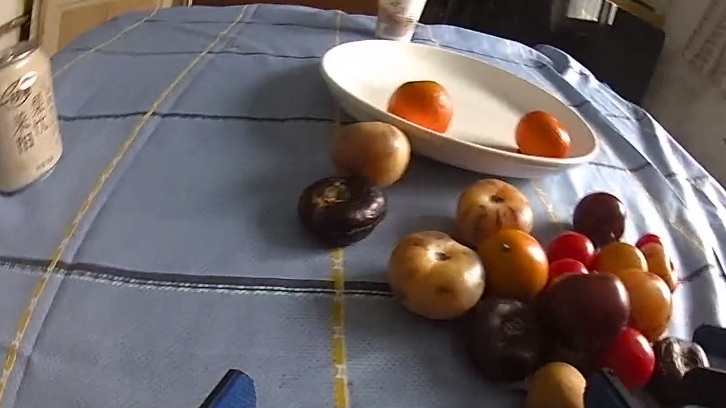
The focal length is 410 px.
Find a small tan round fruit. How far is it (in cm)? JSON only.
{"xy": [375, 150], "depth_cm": 21.9}
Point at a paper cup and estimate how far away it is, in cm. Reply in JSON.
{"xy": [400, 5], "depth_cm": 48.6}
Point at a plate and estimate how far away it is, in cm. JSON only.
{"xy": [364, 73], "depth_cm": 35.8}
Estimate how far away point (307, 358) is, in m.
0.158
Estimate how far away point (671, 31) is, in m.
1.329
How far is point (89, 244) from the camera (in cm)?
16.2
